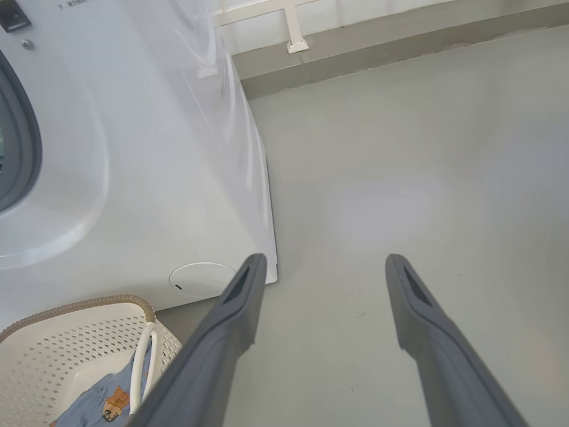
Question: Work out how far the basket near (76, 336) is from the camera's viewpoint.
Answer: Looking through the camera, the basket near (76, 336) is about 50.6 centimeters away.

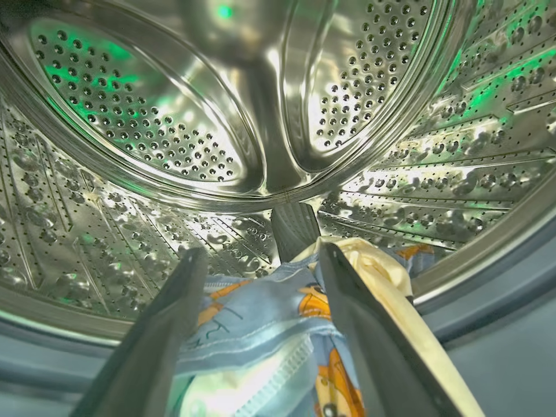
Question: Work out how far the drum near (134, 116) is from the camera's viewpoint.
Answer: Looking through the camera, the drum near (134, 116) is about 34.8 centimeters away.

